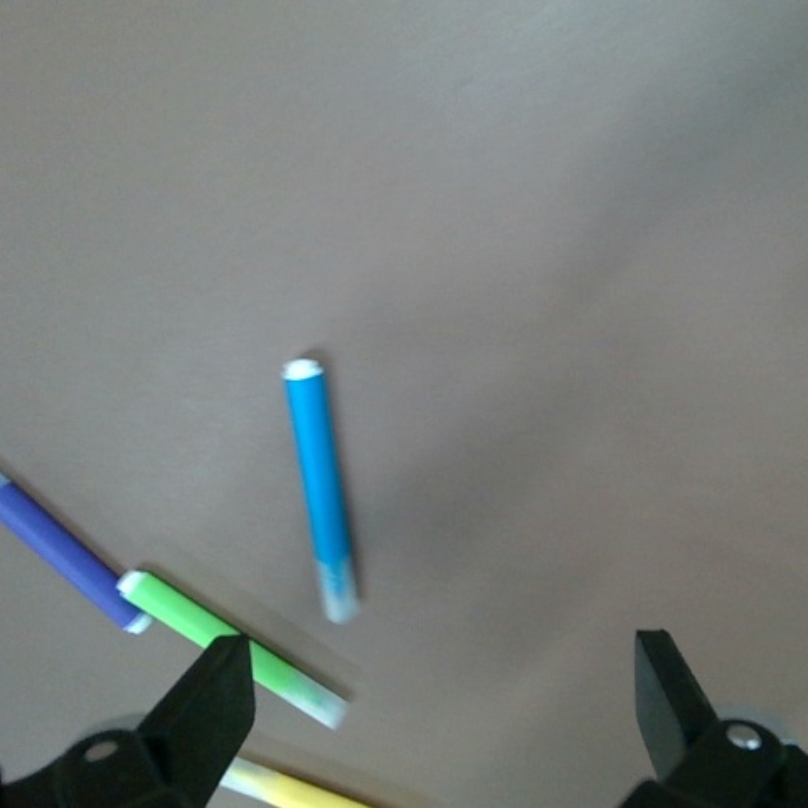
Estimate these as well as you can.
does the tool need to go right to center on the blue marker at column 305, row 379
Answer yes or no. No
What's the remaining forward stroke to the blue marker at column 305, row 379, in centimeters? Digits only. 12.6
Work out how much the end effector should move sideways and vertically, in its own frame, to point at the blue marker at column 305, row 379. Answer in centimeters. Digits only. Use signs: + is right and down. [-6.6, -5.7]
